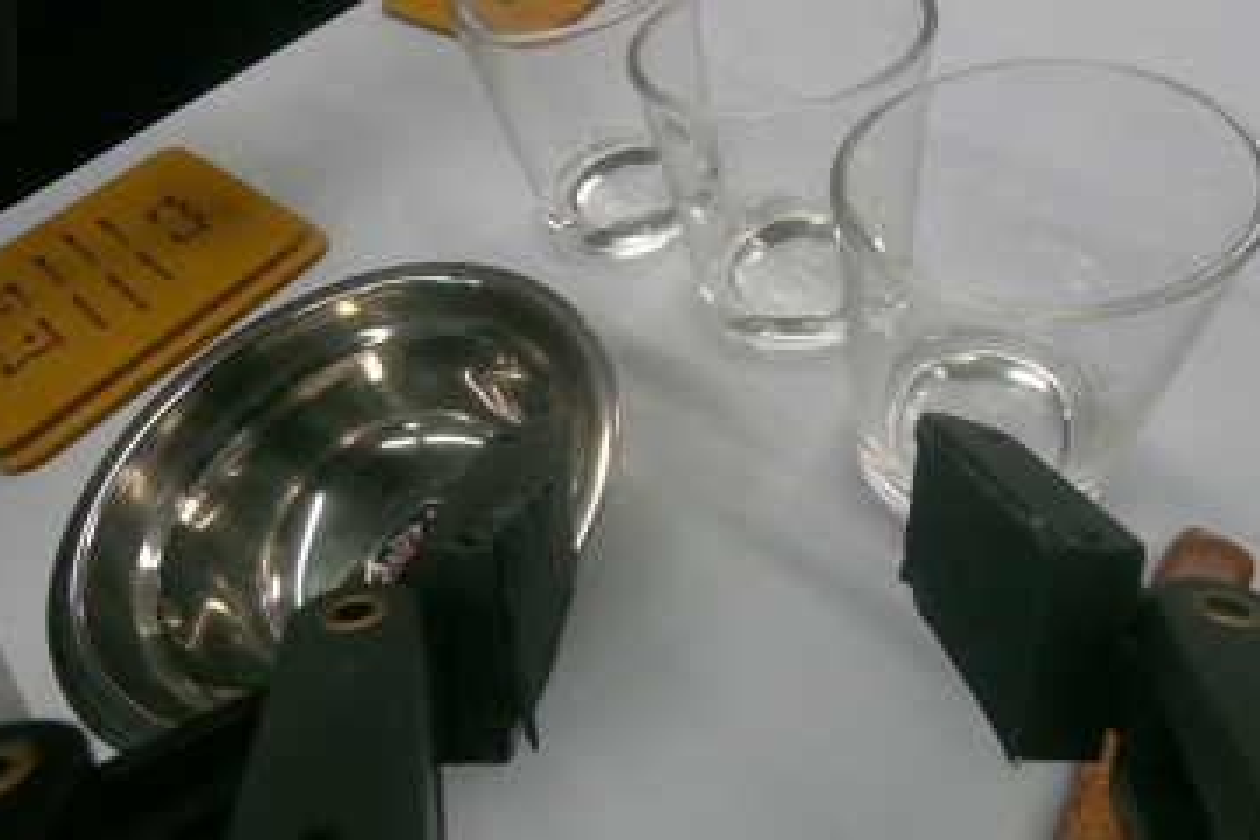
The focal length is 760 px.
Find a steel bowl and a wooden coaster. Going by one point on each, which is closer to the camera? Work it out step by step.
Steel bowl: pixel (313, 432), depth ≈ 22.0 cm
Wooden coaster: pixel (85, 306), depth ≈ 30.4 cm
Depths: 22.0 < 30.4
Closer: steel bowl
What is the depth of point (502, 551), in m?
0.074
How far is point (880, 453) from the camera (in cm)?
17.9
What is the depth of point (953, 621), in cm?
9.1
